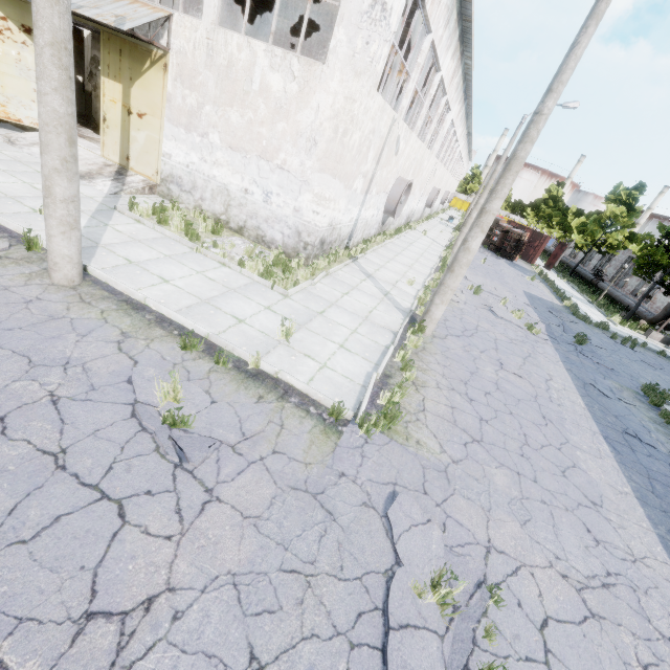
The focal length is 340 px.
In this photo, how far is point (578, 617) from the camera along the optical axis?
4.08 m

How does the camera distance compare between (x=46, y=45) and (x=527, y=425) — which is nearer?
(x=46, y=45)

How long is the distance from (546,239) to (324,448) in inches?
1529

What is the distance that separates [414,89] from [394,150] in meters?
2.27

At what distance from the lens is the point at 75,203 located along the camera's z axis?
222 inches

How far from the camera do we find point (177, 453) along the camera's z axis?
13.5 feet

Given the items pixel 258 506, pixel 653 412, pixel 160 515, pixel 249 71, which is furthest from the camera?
pixel 653 412

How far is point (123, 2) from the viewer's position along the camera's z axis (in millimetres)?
9867

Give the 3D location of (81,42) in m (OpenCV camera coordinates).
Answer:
(-13.63, -15.71, 17.98)

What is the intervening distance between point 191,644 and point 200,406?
2.65 m

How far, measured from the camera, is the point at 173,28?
1009cm

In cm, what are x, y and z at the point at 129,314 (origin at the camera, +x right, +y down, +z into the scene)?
(-372, -37, 605)

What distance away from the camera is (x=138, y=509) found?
11.3ft

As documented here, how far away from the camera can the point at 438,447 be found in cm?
584

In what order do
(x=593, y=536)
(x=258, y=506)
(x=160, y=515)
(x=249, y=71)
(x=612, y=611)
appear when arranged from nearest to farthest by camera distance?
(x=160, y=515)
(x=258, y=506)
(x=612, y=611)
(x=593, y=536)
(x=249, y=71)

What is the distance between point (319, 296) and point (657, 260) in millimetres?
23144

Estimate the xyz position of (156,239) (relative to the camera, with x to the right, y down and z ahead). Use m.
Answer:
(-4.88, -2.62, 9.16)

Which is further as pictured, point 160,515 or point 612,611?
point 612,611

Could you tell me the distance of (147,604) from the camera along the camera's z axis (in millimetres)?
2863

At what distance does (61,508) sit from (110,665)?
145 cm

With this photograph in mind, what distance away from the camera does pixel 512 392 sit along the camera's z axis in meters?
8.64

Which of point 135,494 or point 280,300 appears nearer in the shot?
point 135,494

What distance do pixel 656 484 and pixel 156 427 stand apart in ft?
32.5
